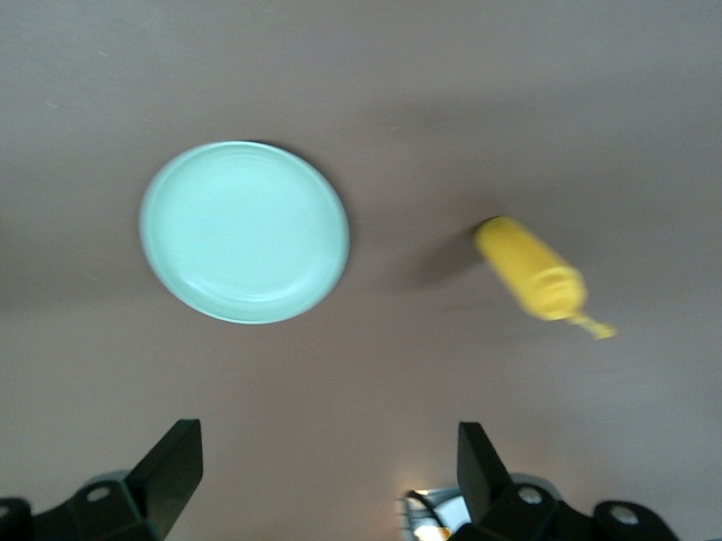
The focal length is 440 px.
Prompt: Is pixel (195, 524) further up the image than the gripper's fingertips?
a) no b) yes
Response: a

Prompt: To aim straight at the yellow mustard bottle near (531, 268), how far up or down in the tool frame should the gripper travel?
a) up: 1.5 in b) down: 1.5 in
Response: a

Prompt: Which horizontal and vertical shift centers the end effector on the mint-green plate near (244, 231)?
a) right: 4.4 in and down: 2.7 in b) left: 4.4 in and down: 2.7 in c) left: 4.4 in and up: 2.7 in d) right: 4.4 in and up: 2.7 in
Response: c

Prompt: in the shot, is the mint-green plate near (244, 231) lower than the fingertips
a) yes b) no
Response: b

